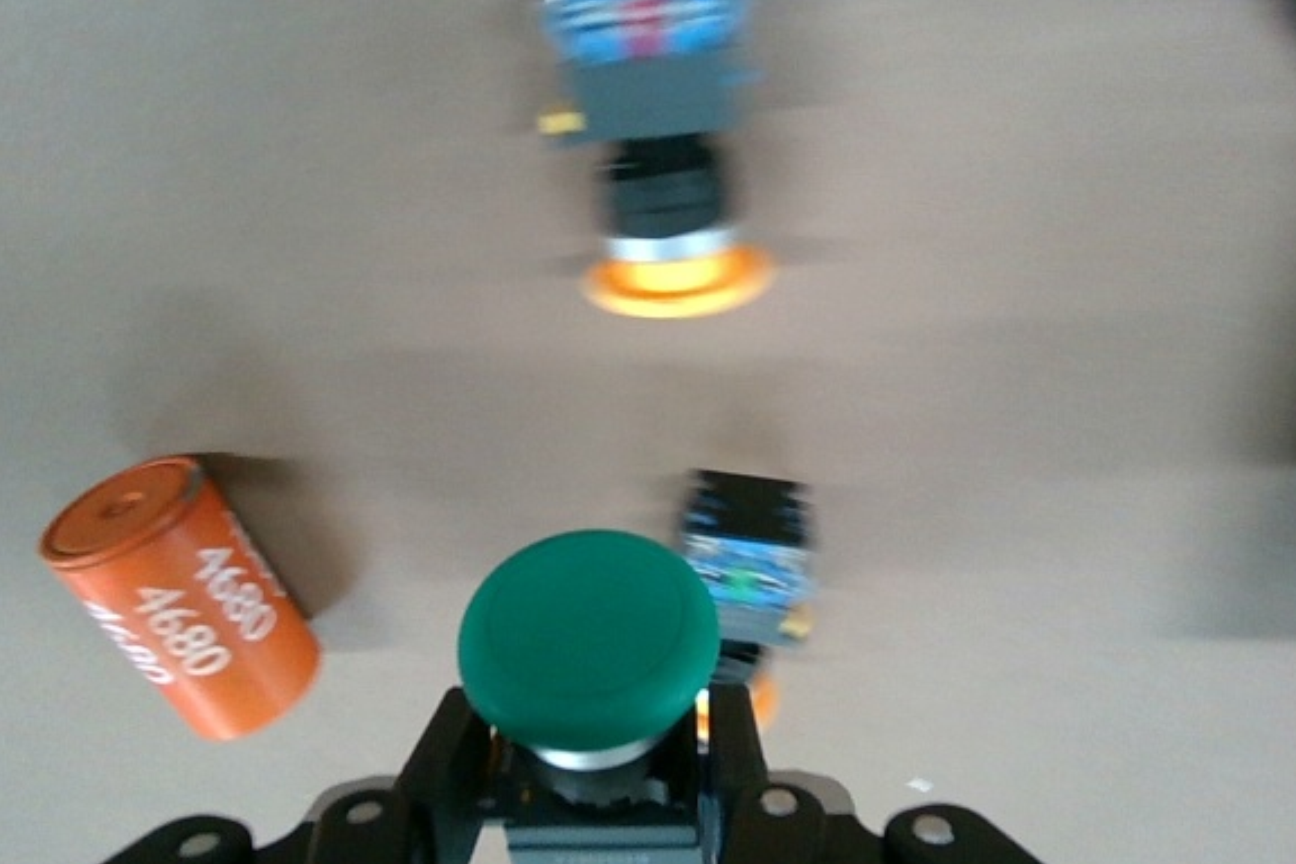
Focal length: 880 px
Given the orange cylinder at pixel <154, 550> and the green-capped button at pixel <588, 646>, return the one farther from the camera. The orange cylinder
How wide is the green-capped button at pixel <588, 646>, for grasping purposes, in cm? 3.7 centimeters
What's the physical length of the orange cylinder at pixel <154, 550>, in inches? 3.5 inches
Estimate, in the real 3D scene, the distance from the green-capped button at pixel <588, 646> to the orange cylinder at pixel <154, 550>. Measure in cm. 17.1 centimeters
